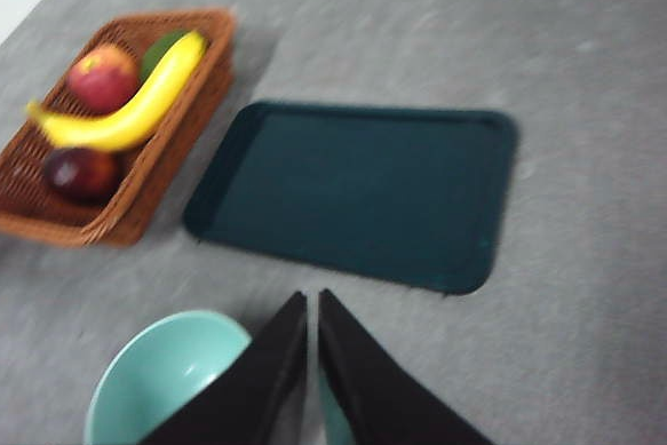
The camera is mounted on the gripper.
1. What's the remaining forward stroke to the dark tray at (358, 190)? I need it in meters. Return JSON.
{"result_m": 0.293}
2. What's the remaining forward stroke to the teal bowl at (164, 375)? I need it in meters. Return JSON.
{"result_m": 0.189}
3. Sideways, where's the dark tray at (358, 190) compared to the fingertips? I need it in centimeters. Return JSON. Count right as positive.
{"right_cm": 4.0}
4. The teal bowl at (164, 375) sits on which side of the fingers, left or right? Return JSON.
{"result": "left"}
